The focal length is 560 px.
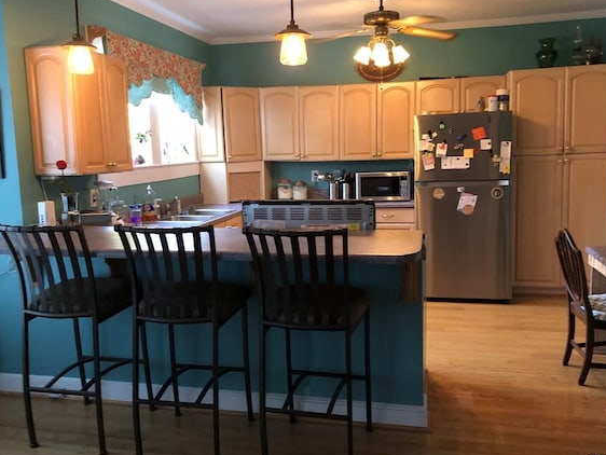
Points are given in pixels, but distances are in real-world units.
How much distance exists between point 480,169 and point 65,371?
342cm

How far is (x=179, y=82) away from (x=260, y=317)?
3040mm

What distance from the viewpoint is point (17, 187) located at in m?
3.15

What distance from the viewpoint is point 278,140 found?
546cm

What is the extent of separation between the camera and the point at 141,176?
446 cm

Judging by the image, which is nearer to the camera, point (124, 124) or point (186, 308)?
point (186, 308)

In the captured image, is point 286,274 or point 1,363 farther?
point 1,363

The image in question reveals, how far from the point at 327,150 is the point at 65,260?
2925 millimetres

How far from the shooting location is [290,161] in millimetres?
5653

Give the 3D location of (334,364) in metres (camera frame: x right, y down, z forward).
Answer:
(0.16, 0.69, 2.81)

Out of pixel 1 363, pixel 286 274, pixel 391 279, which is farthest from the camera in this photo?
pixel 1 363

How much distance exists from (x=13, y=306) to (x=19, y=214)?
532mm

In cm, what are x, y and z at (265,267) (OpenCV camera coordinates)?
(-15, 17, 232)

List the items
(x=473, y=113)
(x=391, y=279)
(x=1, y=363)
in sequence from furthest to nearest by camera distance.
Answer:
(x=473, y=113) > (x=1, y=363) > (x=391, y=279)

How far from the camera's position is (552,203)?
480 cm

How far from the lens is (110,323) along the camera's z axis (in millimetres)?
3057

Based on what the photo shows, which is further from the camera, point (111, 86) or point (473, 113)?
point (473, 113)

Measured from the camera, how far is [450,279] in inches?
189

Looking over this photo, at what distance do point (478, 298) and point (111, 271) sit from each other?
3.12 meters

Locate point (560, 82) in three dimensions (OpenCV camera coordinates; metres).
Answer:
(2.15, -1.21, 4.63)

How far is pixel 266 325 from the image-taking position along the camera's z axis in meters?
2.37

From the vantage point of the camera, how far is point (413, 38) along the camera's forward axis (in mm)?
5319

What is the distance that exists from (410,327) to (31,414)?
1.88 metres
